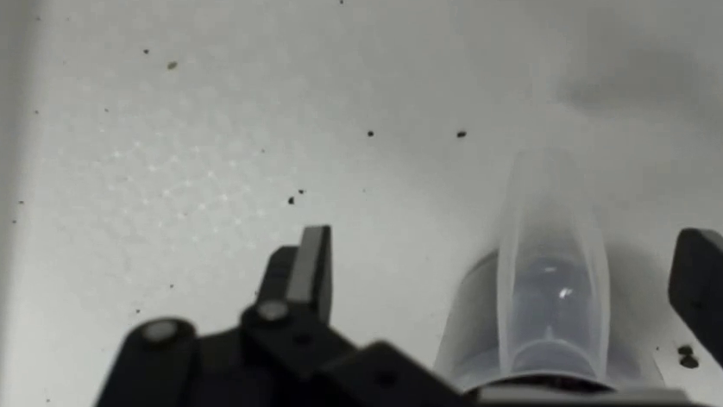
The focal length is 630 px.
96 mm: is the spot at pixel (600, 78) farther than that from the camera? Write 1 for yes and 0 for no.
1
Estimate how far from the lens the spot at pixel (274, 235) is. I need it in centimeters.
27.2 cm
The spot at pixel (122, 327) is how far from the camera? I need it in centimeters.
31.1 cm
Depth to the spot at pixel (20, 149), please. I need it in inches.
11.0 in
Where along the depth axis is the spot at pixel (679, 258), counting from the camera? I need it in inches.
6.2 in
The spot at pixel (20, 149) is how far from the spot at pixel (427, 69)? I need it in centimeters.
18.2 cm
